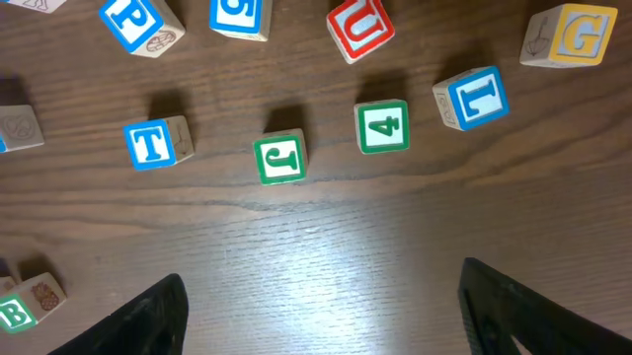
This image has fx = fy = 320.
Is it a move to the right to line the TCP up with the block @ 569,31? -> yes
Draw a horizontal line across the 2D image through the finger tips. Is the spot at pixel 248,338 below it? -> yes
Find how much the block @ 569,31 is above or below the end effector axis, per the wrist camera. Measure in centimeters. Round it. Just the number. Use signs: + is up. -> +7
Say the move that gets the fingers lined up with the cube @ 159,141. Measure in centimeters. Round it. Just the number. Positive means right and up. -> [-10, +1]
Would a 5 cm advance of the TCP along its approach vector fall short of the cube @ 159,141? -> yes
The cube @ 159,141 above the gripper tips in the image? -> yes
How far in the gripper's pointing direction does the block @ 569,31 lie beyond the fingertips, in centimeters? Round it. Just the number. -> 12
